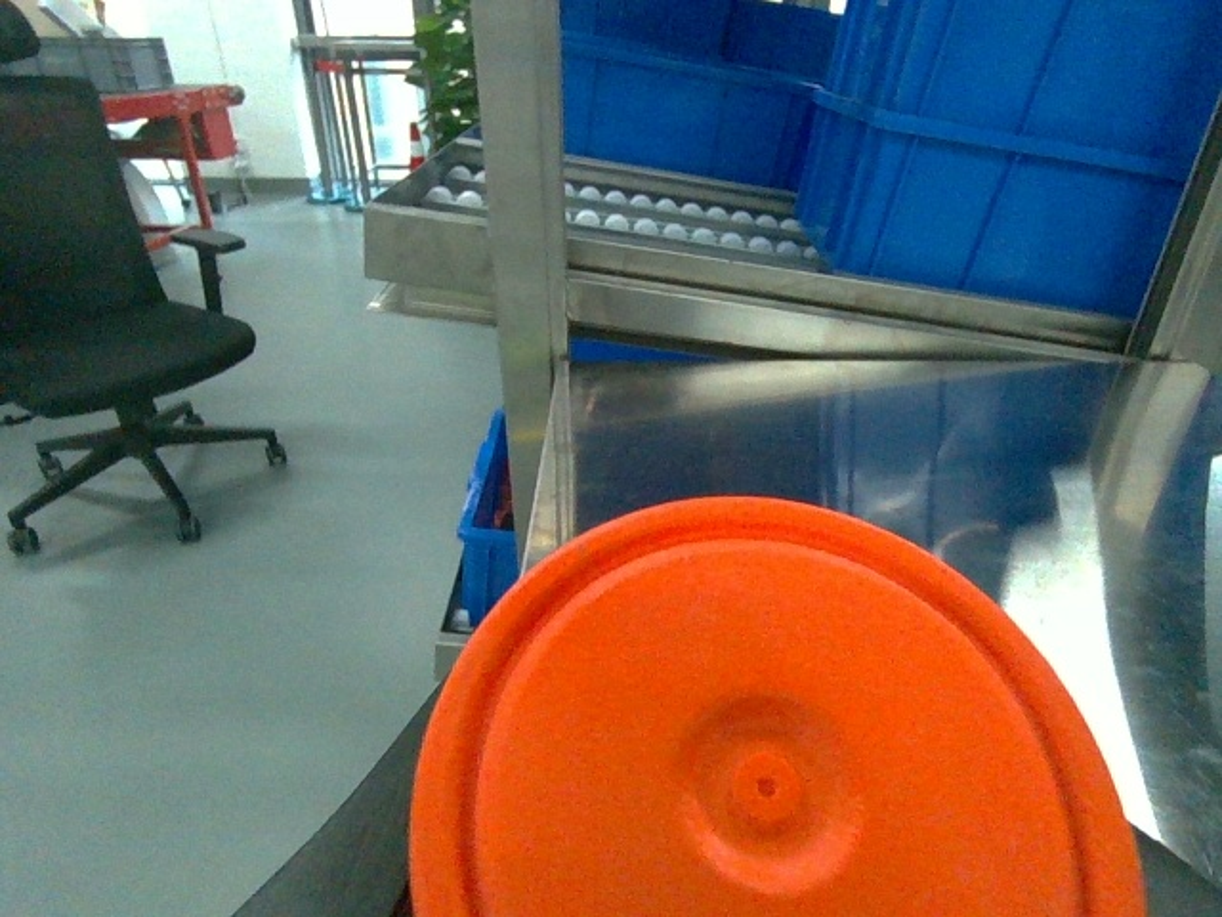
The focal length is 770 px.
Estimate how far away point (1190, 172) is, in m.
0.682
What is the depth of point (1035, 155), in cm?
72.9
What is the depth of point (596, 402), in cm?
65.7
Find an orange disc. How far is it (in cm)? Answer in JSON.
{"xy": [739, 705], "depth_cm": 6.7}
